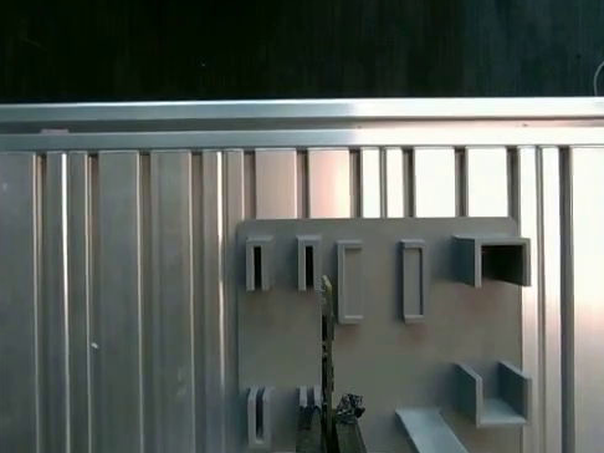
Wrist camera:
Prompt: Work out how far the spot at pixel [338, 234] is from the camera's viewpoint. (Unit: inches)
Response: 14.3 inches

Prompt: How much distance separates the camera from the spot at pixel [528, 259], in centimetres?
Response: 32.8 centimetres

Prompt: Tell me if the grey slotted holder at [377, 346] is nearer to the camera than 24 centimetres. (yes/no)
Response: No

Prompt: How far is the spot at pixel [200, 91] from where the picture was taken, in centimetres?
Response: 115.7 centimetres

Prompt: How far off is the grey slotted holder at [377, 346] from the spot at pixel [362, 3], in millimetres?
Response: 1015 millimetres

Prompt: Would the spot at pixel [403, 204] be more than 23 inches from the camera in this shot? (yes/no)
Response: No

